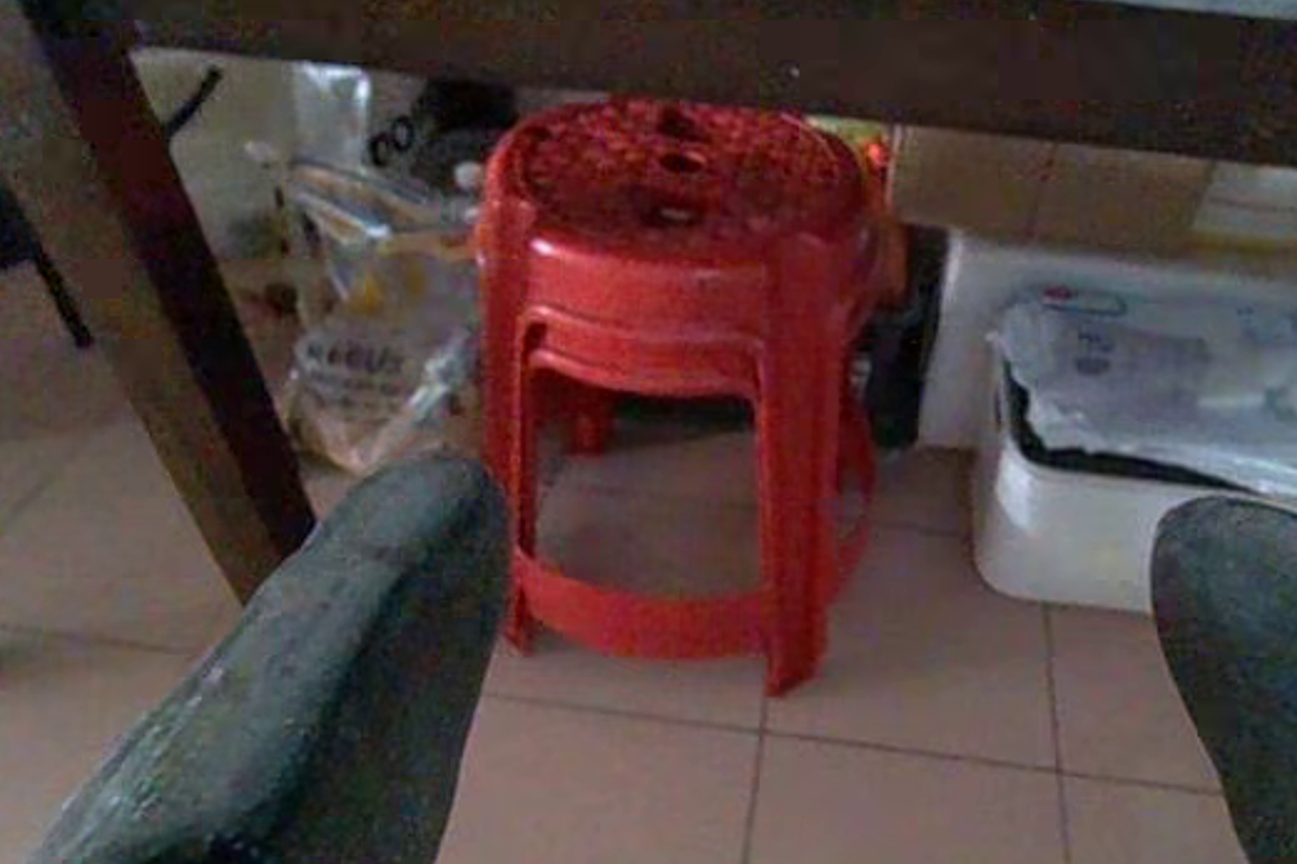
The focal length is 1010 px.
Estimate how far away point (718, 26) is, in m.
0.454
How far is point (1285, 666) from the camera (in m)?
0.077
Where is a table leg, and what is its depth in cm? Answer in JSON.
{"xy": [48, 73], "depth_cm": 54.0}
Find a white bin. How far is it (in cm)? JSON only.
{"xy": [1061, 534], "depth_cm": 101.0}
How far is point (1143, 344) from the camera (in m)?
0.970
